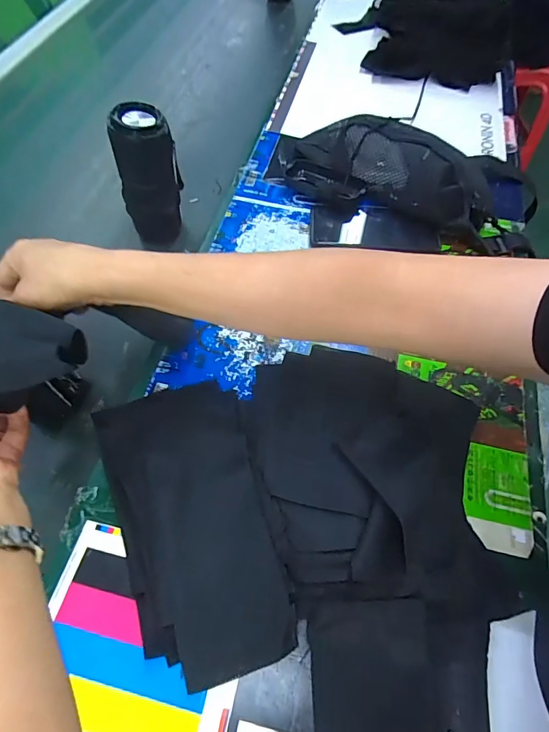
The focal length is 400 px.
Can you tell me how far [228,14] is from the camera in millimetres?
780

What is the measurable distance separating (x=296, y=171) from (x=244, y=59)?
368mm

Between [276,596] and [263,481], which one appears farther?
[263,481]

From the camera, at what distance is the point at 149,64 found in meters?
0.64

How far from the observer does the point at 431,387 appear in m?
0.40

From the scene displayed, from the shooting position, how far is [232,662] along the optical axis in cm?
27.7

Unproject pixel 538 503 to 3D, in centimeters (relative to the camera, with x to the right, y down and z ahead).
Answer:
(23.1, 12.0, 35.1)

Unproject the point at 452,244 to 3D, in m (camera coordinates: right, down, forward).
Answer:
(0.222, -0.152, 0.502)

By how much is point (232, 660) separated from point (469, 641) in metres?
0.17

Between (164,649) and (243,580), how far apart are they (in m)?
0.07

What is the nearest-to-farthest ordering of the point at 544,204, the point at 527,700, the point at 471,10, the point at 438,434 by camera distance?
1. the point at 527,700
2. the point at 438,434
3. the point at 471,10
4. the point at 544,204

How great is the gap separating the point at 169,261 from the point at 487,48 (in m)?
0.77

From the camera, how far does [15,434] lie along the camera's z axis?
323mm

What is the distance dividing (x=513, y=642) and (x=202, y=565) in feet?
0.70

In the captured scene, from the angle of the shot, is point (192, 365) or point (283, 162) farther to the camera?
point (283, 162)

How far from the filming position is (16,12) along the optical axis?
115.1cm

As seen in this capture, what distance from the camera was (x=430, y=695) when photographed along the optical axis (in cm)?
28.0

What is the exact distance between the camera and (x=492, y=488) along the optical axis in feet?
1.18

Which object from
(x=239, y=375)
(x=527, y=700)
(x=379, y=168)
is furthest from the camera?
(x=379, y=168)

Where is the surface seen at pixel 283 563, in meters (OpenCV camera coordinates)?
(0.007, 0.150, 0.304)

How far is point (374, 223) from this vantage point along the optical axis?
0.51m

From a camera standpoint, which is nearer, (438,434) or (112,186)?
(438,434)

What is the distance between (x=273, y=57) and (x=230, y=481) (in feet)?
2.59
